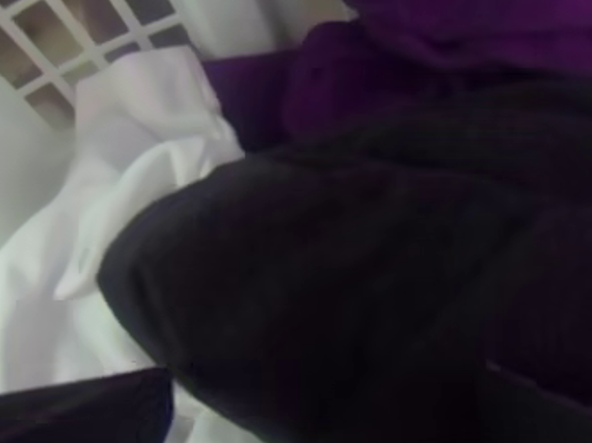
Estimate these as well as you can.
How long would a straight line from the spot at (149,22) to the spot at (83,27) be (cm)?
2.7 cm

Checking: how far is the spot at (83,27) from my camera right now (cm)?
22.7 cm

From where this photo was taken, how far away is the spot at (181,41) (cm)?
24.9 cm

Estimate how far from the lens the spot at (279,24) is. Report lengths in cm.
24.7 cm

